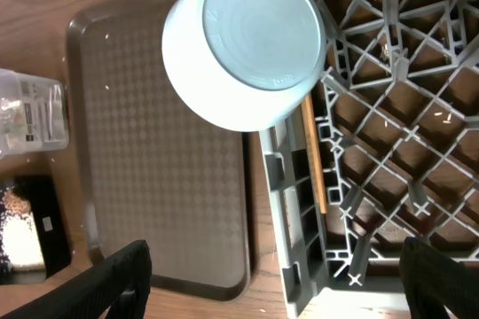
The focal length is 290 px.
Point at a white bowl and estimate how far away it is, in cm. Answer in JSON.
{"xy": [244, 45], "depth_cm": 17.6}
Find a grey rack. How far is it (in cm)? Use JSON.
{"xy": [320, 265], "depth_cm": 30.1}
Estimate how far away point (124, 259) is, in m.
0.087
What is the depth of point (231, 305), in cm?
38.2
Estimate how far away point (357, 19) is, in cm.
28.2
